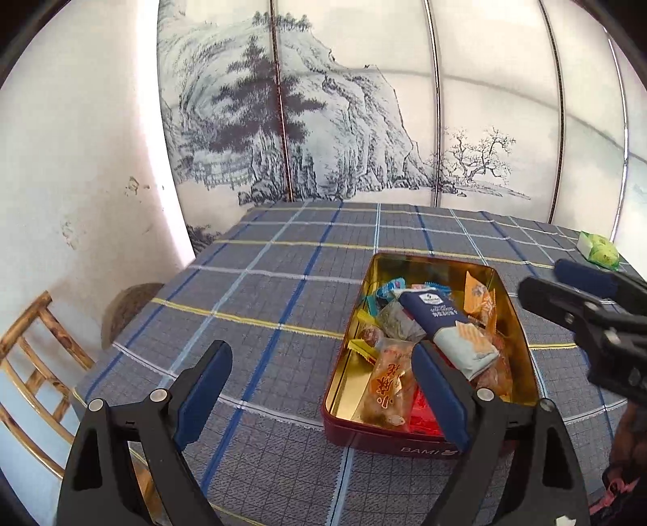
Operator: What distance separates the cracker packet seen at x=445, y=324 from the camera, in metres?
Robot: Around 0.201 m
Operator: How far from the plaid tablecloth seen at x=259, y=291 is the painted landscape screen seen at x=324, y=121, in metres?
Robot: Around 0.596 m
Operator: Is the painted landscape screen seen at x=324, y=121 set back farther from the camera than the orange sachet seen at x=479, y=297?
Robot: Yep
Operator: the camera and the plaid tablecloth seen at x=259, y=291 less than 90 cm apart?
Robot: Yep
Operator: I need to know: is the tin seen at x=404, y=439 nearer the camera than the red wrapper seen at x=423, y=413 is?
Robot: Yep
